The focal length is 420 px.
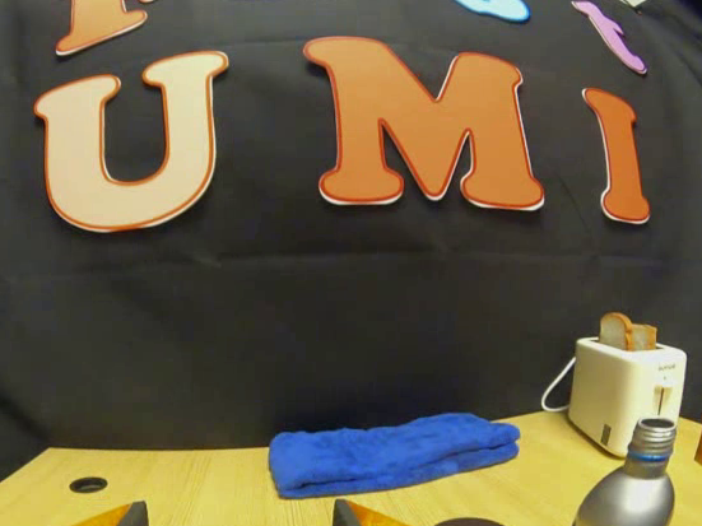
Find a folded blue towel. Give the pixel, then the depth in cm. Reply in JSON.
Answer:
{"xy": [394, 452], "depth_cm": 47.8}

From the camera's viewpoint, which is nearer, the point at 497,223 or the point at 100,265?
the point at 100,265

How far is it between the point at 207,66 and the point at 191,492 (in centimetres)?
69.9

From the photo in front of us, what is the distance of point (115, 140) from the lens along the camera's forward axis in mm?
528

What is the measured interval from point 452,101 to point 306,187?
0.286 metres

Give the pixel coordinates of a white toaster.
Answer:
(626, 390)

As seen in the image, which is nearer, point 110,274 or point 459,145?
point 110,274

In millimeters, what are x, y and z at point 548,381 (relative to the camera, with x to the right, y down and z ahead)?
(363, 208, 639)

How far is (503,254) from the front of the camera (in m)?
0.614

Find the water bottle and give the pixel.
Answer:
(622, 525)

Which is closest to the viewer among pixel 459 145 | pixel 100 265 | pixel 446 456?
pixel 446 456

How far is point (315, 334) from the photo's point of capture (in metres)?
0.577

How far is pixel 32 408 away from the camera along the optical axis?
47.6 centimetres

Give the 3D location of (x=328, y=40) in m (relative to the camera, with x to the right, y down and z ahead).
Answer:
(-0.004, -0.407, 0.566)

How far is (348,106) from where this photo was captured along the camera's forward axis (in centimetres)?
56.5

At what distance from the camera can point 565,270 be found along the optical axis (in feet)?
2.050

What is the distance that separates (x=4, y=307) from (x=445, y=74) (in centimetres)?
82.9

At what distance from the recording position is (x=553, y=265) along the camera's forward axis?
0.621m

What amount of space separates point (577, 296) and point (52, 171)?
2.916ft

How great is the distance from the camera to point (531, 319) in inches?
24.55
